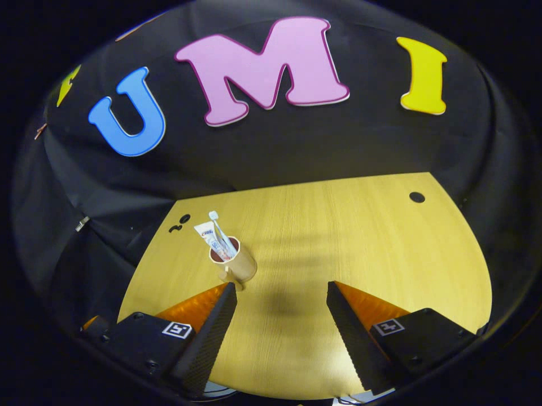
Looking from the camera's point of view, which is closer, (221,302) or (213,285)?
(221,302)

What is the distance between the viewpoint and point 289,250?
0.443m

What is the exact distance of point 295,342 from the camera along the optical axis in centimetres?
25.0

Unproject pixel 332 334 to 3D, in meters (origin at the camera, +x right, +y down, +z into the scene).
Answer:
(0.115, 0.286, 0.243)

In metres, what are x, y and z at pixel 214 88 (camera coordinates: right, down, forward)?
(-0.134, -0.302, 0.327)

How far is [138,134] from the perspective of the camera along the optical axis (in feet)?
1.334

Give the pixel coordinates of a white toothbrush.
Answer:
[219,228]

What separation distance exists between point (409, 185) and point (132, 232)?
122.2 centimetres

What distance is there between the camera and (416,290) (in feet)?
0.793

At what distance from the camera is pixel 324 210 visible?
0.515 meters

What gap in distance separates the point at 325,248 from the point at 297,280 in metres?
0.111

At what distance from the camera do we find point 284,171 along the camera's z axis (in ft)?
1.900

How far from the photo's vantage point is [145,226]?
0.783m

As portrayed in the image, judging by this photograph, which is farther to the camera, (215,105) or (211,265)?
(211,265)

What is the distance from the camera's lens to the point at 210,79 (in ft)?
0.999

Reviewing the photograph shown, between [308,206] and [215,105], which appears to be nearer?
[215,105]

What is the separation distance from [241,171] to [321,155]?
26.0cm

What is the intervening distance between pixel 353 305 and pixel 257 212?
20.05 inches

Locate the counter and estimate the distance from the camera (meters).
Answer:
(368, 237), 0.395 meters

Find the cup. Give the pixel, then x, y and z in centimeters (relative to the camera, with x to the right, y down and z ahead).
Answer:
(236,263), at (-7.3, 14.3, 35.8)
